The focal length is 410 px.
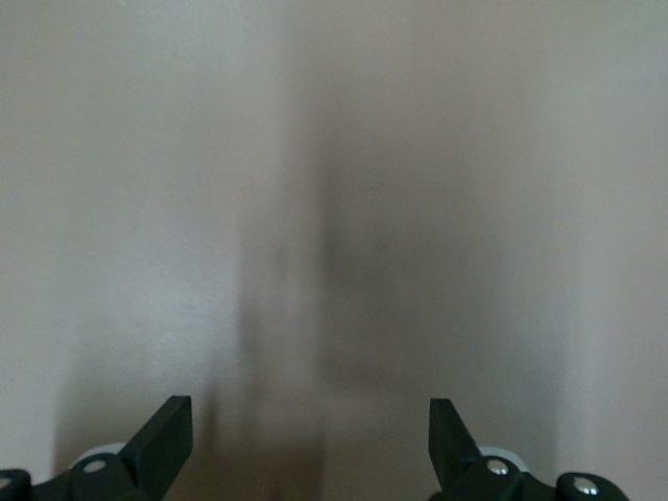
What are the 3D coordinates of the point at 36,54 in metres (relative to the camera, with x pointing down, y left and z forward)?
(-0.132, 0.199, 0.265)

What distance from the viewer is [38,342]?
260 mm

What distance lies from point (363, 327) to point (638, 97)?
30.3 cm

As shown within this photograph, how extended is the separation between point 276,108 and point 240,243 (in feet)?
0.331

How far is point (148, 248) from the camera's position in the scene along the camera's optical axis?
0.895 ft

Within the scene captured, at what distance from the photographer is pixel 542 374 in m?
0.316

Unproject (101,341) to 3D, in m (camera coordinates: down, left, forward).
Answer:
(0.057, 0.156, 0.266)

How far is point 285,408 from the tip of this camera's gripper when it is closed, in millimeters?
130

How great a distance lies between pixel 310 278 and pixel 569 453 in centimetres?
24.7

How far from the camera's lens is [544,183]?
322 mm

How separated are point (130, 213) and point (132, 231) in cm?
1.2

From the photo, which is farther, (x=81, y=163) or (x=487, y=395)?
(x=487, y=395)

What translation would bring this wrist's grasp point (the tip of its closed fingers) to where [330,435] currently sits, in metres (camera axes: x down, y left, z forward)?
(0.067, -0.005, 0.123)

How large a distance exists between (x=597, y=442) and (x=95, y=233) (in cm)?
40.7

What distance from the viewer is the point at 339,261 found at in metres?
0.294

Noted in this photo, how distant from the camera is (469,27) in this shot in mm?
317

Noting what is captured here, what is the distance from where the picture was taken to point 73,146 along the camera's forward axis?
26.7 centimetres

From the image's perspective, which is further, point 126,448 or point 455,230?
point 455,230

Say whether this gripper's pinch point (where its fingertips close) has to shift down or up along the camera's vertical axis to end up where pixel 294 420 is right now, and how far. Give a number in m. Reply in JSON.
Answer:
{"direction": "down", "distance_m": 0.054}

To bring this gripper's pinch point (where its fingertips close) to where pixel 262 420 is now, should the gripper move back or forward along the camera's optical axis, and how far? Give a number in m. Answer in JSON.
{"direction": "forward", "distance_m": 0.116}

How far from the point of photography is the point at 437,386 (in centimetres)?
30.2

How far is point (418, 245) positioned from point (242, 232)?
0.129 m

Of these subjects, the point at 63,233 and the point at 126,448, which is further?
the point at 63,233

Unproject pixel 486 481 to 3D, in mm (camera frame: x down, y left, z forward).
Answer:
(56, -37, 98)

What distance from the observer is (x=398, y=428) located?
29.5cm
